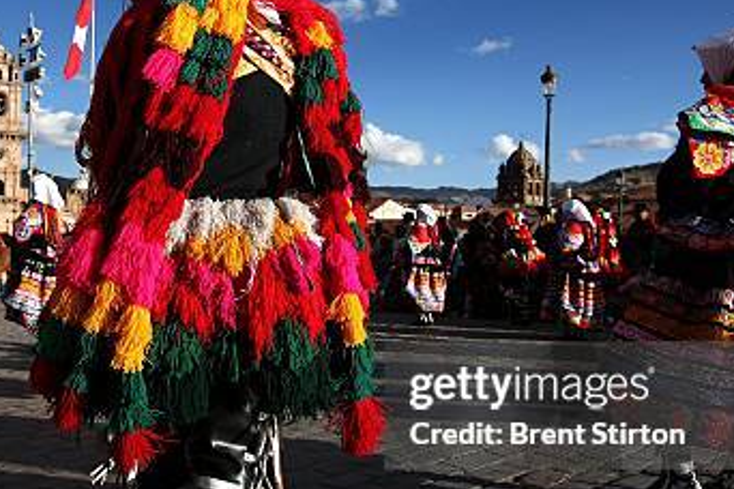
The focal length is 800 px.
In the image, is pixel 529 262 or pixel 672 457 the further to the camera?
pixel 529 262

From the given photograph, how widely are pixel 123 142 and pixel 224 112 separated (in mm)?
297

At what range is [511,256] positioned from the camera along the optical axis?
47.7 ft

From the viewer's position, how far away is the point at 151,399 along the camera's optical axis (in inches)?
79.3

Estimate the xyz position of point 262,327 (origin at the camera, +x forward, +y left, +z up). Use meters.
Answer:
(2.06, 0.27, -0.21)

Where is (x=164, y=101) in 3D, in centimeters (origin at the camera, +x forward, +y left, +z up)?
(201, 52, 37)

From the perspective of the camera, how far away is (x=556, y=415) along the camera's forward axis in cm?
651

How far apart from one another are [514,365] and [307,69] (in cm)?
712

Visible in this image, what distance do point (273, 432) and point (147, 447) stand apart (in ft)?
1.47

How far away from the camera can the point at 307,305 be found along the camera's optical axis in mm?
2170

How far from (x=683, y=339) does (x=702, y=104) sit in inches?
41.7

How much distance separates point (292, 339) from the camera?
2105 millimetres

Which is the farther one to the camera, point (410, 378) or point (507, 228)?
point (507, 228)

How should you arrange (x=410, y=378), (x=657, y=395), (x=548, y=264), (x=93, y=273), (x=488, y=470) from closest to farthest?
(x=93, y=273) → (x=657, y=395) → (x=488, y=470) → (x=410, y=378) → (x=548, y=264)

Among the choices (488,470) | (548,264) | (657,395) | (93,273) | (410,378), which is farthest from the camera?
(548,264)

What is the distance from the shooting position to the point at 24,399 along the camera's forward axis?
22.0 feet

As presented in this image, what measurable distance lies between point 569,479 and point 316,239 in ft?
9.64

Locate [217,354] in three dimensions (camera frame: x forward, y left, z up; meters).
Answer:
(2.08, 0.39, -0.29)

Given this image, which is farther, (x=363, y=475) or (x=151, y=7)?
(x=363, y=475)

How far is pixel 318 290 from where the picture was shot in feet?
7.36

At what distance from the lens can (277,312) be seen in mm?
2097

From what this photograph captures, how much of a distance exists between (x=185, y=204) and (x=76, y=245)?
0.31 m

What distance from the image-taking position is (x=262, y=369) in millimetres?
2122
